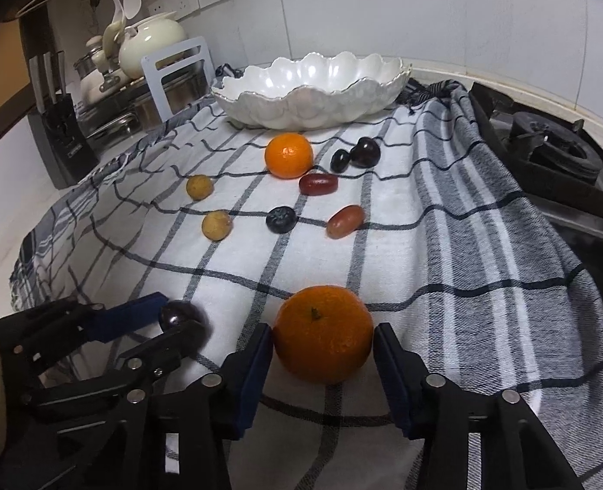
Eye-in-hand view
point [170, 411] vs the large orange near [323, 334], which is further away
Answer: The large orange near [323, 334] is further away.
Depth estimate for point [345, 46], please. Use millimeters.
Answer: Point [345, 46] sits about 400 millimetres away.
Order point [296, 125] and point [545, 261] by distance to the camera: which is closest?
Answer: Point [545, 261], it seems.
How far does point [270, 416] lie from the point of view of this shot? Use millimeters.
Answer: About 111 millimetres.
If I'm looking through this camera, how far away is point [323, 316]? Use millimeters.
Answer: About 104 millimetres from the camera.
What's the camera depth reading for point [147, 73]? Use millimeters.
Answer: 345 millimetres.
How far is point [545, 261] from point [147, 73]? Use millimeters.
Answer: Roughly 580 millimetres.
